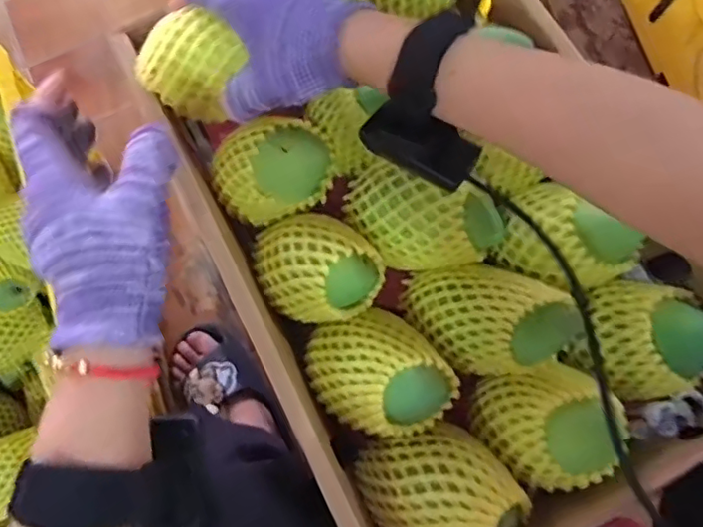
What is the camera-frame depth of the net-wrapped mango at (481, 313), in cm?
36.9
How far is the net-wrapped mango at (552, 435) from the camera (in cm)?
34.4
